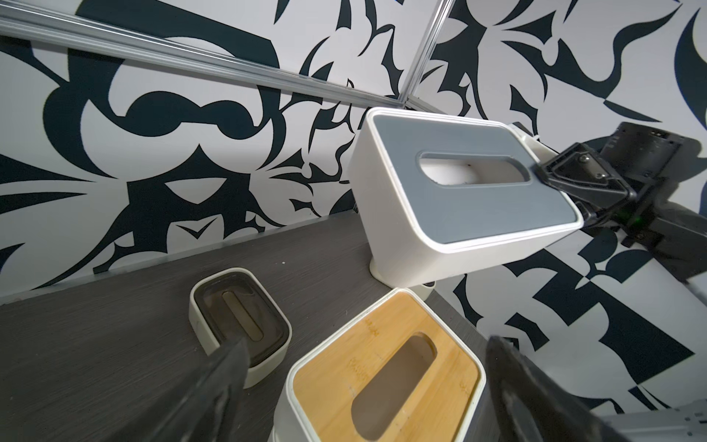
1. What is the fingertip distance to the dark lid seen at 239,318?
439 millimetres
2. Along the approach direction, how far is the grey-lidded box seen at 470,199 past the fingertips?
107 millimetres
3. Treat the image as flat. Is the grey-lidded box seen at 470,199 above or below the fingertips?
above
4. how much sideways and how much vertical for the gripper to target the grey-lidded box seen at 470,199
right by 82 millimetres, then up by 13 millimetres
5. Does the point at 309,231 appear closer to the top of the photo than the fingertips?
yes
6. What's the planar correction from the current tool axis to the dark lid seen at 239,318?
left by 221 millimetres, then down by 277 millimetres
